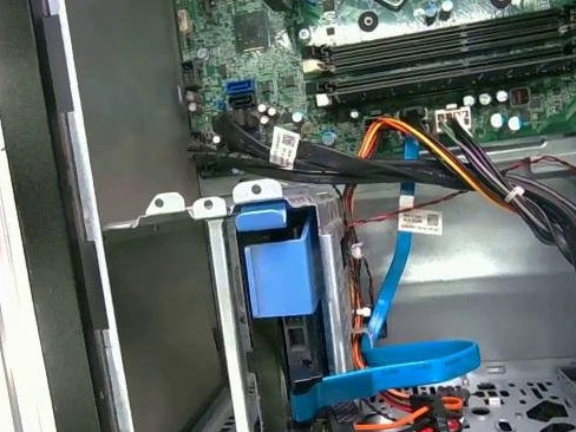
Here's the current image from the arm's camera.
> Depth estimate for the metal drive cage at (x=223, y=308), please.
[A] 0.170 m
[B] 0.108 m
[A]
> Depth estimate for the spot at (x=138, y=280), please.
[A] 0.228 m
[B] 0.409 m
[A]
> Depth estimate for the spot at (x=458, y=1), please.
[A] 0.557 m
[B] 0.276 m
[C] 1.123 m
[B]
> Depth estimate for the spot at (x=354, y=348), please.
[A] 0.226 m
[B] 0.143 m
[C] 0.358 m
[A]
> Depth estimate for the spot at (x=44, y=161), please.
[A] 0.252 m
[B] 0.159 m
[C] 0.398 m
[B]
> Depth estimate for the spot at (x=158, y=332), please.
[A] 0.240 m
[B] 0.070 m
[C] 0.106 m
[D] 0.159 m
[A]
